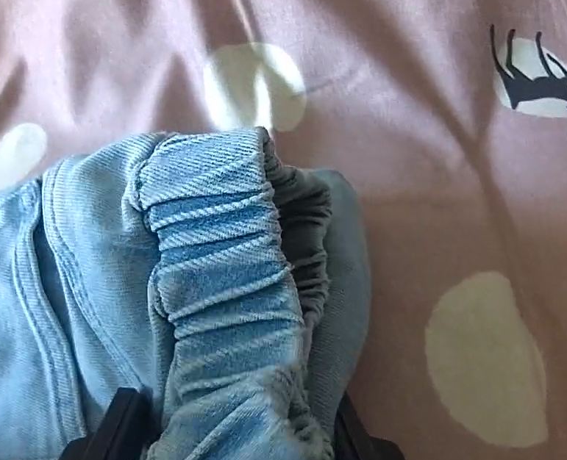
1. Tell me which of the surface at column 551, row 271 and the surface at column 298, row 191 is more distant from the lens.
the surface at column 551, row 271
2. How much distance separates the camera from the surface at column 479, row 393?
14.4 cm
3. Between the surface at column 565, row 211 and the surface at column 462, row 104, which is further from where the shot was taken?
the surface at column 462, row 104
